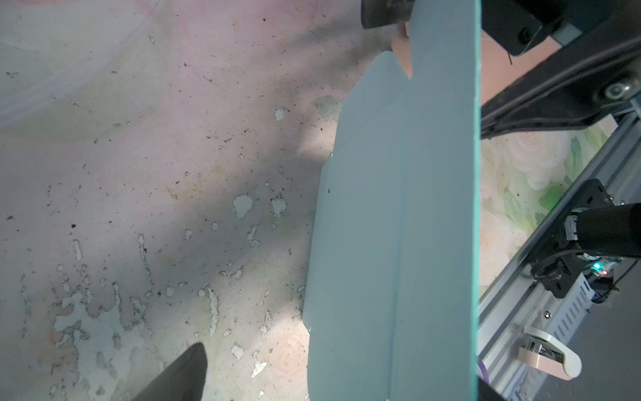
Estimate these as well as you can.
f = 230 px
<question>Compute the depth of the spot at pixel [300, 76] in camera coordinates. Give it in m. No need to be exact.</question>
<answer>0.27 metres</answer>
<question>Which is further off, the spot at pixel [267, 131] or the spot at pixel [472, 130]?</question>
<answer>The spot at pixel [267, 131]</answer>
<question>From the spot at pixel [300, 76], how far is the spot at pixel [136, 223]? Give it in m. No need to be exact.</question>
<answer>0.22 metres</answer>
